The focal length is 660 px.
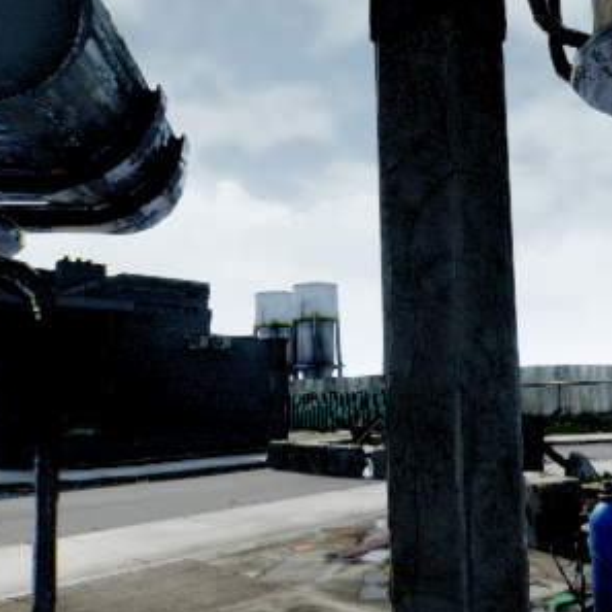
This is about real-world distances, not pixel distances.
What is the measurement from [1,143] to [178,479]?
726 inches

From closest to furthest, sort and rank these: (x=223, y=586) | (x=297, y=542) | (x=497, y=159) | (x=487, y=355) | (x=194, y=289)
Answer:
(x=487, y=355), (x=497, y=159), (x=223, y=586), (x=297, y=542), (x=194, y=289)

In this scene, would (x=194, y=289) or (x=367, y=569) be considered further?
(x=194, y=289)

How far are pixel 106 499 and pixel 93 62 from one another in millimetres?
15482

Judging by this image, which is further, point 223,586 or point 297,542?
point 297,542

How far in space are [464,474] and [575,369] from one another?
37.2 meters

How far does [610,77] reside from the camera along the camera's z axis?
11.4ft

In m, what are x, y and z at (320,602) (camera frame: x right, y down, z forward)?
(0.19, 3.01, 6.63)

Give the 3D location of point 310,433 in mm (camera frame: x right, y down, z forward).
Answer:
(522, 7367, 37888)

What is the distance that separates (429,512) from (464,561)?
0.17m

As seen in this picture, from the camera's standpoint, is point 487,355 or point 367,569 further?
point 367,569

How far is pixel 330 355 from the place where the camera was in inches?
2413

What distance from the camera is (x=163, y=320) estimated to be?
1113 inches

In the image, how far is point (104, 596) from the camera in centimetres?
749

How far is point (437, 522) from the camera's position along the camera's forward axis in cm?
185

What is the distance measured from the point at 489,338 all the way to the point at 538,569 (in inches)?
251

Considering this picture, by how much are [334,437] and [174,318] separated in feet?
33.6

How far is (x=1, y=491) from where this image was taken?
63.3ft

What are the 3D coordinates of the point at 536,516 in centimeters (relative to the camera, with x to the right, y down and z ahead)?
(302, 274, 808)

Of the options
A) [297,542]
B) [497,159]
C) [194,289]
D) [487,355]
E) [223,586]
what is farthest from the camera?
[194,289]

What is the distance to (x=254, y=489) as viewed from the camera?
16.9m

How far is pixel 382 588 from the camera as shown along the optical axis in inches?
274

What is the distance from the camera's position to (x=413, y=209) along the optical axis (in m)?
2.03
